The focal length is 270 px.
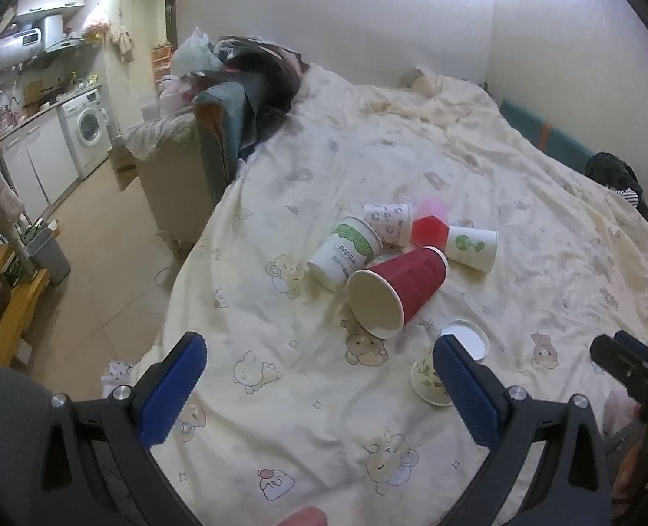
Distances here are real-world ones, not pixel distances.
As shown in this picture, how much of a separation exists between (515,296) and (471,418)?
396 millimetres

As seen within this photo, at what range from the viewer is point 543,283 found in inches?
14.52

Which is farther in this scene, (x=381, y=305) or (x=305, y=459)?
(x=381, y=305)

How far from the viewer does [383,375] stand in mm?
272

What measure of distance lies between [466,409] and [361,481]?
0.178 m

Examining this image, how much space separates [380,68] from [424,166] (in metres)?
1.172

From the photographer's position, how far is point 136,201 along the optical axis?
136.9 centimetres

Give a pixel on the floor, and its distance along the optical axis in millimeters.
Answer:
(99, 258), 1021 millimeters

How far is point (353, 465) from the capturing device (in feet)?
0.604

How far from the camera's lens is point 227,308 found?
27.9cm

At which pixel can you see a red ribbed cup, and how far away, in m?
[398,290], 0.270 m

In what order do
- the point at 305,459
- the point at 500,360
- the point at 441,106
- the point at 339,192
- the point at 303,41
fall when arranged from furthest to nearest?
the point at 303,41, the point at 441,106, the point at 339,192, the point at 500,360, the point at 305,459

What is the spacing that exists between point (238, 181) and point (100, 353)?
35.87 inches

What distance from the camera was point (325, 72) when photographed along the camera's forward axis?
1080mm

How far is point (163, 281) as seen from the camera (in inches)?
38.81

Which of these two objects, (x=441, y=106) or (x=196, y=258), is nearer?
(x=196, y=258)

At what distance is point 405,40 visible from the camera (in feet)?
3.808

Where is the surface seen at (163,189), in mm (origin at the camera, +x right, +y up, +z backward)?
(-569, 258, -798)

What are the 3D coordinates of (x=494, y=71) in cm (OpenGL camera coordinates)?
(115.6, 128.1, -116.8)
